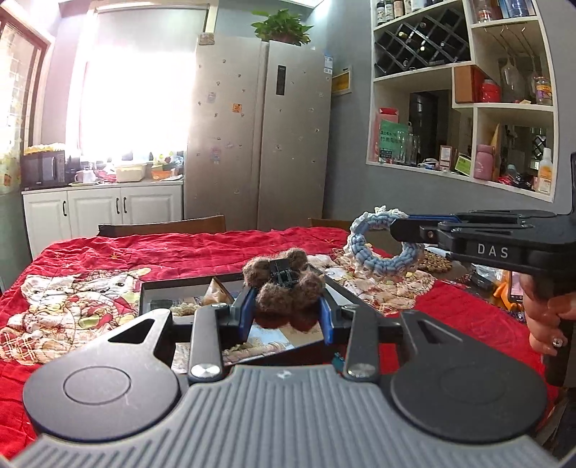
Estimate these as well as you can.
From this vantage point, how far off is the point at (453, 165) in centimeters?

About 107.8cm.

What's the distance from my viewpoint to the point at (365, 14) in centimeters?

Looks like 132.3cm.

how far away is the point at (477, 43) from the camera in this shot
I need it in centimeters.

Estimated at 70.8cm.

